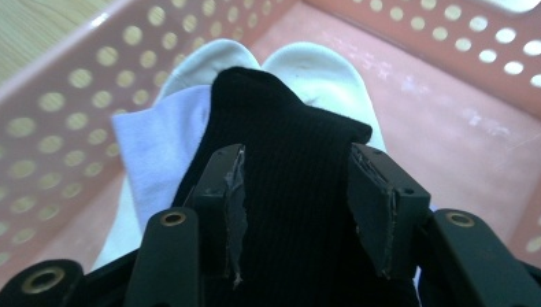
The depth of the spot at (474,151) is 17.2 centimeters.
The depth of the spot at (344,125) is 13.4 centimeters.
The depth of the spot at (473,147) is 17.3 centimeters.
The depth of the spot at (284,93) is 16.1 centimeters.
